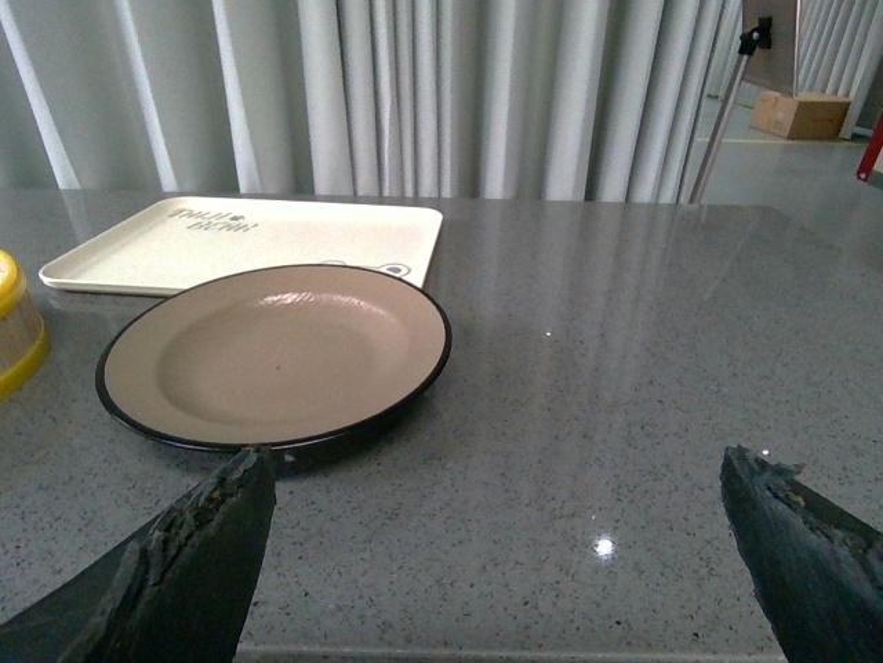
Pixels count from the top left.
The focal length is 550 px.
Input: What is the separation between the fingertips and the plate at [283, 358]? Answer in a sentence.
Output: The plate at [283, 358] sits 32.4 centimetres from the gripper's fingertips.
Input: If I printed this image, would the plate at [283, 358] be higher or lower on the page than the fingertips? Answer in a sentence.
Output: In the image, the plate at [283, 358] appears higher than the fingertips.
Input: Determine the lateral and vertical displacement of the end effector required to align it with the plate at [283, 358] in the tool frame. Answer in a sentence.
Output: In the gripper frame, pointing the fingers straight at the plate at [283, 358] calls for a shift of 12.4 centimetres to the left and 14.3 centimetres down.
